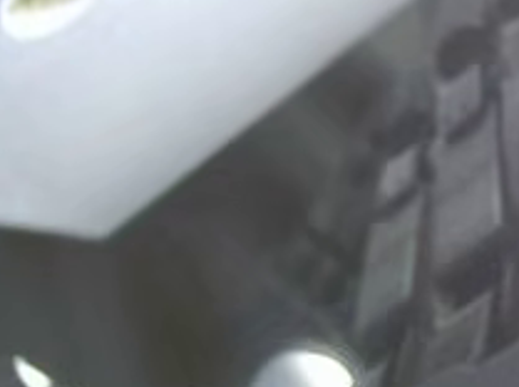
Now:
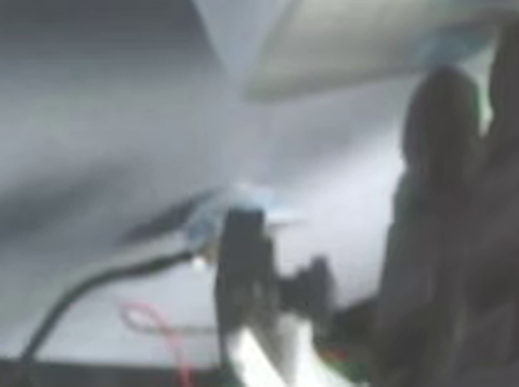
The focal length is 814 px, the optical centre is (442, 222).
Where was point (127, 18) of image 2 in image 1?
out of view
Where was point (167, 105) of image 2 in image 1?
out of view
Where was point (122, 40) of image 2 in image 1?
out of view
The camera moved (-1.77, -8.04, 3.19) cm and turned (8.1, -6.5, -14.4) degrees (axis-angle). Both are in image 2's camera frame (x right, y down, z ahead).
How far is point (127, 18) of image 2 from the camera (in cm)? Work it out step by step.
Same point in image 1: out of view, so can't triangulate
Depth by eye ≈ 17.6 cm
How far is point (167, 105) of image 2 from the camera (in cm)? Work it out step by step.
Same point in image 1: out of view, so can't triangulate
Depth by eye ≈ 22.4 cm
